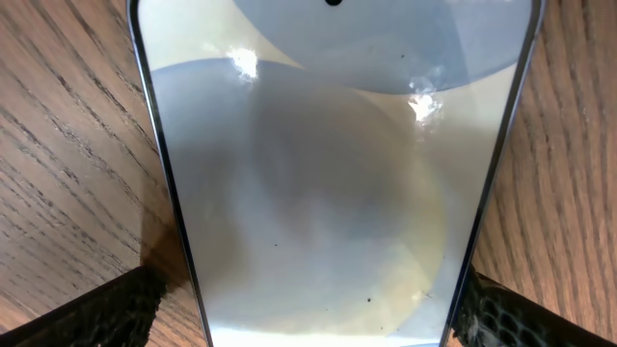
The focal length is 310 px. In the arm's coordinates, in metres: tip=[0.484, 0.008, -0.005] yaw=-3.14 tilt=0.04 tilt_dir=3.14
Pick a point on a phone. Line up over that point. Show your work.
Phone: pixel (328, 193)
Going straight down, the gripper lands at: (306, 285)
Error right in the picture ≈ 0.006 m
Error up in the picture ≈ 0.032 m
Picture right, in the arm's axes = (cos(yaw), sin(yaw)) = (cos(-3.14), sin(-3.14)) = (-1.000, -0.002)
Picture up, in the arm's axes = (-sin(yaw), cos(yaw)) = (0.002, -1.000)
Move = error right × picture right + error up × picture up = 0.006 × (-1.000, -0.002) + 0.032 × (0.002, -1.000) = (-0.006, -0.032) m
New position = tip + move = (0.484, 0.008) + (-0.006, -0.032) = (0.478, -0.024) m
Distance to move = √((-0.006)² + (-0.032)²) = 0.033 m
Lined up to begin with (within 0.02 m)? 0.033 ≥ 0.02, so no
